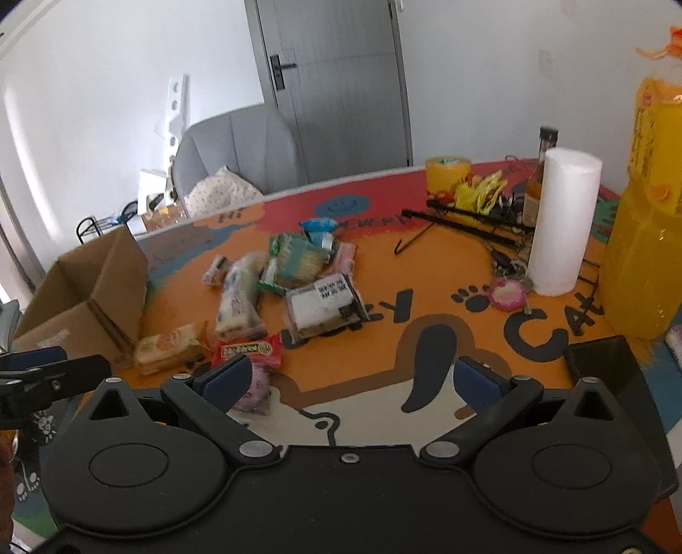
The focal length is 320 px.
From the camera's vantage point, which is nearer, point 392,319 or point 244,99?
point 392,319

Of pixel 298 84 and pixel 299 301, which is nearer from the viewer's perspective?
pixel 299 301

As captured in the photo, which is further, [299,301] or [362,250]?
[362,250]

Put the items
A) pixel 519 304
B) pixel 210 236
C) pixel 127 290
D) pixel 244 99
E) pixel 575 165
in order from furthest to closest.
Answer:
1. pixel 244 99
2. pixel 210 236
3. pixel 127 290
4. pixel 519 304
5. pixel 575 165

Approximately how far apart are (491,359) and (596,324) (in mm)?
128

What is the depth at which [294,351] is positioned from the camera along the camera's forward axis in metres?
0.290

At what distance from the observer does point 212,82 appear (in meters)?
1.532

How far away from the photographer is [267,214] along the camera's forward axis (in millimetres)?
543

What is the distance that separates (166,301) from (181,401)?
38.0 cm

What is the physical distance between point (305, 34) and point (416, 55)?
0.669 metres

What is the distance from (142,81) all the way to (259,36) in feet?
2.664

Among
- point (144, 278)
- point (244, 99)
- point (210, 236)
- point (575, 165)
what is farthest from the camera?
point (244, 99)

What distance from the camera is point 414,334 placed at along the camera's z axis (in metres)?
0.285

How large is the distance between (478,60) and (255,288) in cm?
109.5

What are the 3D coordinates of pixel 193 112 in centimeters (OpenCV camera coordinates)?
(-98.7, -105.8, 161.5)

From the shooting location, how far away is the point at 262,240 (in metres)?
0.472

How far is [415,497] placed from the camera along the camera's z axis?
0.044 meters

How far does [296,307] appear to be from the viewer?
0.308 metres

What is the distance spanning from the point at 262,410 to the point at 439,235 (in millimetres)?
306

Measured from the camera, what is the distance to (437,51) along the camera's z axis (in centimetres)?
112.7

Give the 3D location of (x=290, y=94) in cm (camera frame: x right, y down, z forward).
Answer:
(-36.4, -113.3, 167.3)

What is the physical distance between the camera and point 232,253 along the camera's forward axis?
455 mm

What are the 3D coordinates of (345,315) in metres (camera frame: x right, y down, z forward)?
(-0.005, 0.032, 0.294)
